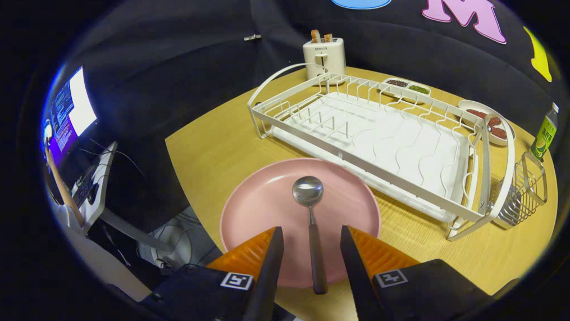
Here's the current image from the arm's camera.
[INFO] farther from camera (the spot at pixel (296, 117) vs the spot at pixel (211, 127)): The spot at pixel (211, 127)
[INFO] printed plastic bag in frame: N
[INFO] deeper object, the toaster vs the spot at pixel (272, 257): The toaster
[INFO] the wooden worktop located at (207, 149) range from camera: 398 mm
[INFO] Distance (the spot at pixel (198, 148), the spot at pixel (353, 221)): 378 mm
